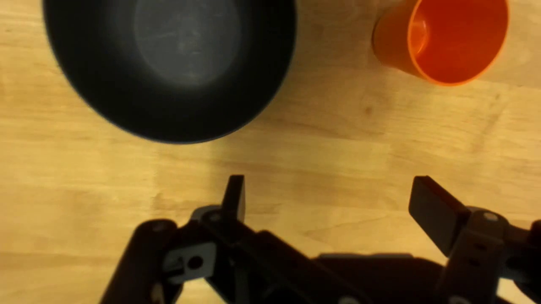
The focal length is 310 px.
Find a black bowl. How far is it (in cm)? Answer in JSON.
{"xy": [177, 67], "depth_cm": 28.2}
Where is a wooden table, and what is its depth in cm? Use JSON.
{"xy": [63, 189], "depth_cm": 30.8}
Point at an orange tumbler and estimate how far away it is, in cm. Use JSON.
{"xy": [448, 42], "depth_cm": 27.6}
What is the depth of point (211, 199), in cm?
32.7
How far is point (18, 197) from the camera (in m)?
0.305
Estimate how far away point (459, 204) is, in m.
0.129
